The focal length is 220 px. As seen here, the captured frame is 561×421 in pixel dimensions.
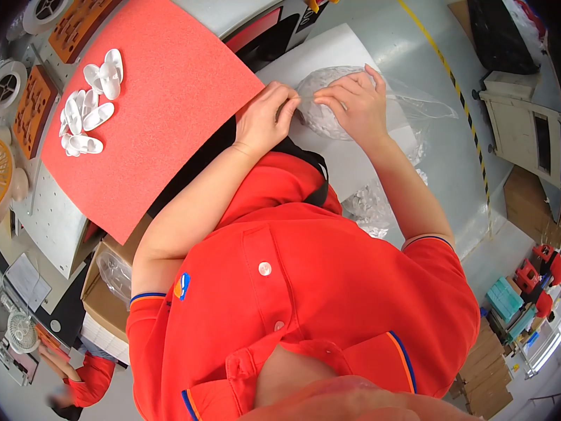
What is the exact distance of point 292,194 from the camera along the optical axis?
0.325 metres

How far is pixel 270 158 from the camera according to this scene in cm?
34.0

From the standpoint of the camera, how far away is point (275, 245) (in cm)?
18.3

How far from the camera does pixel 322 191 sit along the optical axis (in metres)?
0.359

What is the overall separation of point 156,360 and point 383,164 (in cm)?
36.5

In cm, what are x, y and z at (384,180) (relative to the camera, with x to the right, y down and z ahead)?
(16.0, -4.8, 30.7)

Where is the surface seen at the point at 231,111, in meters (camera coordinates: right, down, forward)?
(-0.061, -0.124, 0.247)

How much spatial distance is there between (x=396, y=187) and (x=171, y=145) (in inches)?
12.77

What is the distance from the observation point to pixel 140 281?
0.733ft

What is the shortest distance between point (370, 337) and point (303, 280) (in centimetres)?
7.3

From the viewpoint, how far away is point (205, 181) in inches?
11.25

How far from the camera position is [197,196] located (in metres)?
0.278

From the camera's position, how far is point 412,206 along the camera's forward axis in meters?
0.293

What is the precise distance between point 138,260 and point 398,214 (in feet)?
1.298

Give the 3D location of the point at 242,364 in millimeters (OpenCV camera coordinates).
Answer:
(-28, 113, 129)

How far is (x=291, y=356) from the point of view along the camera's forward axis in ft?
0.483

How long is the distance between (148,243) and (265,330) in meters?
0.197
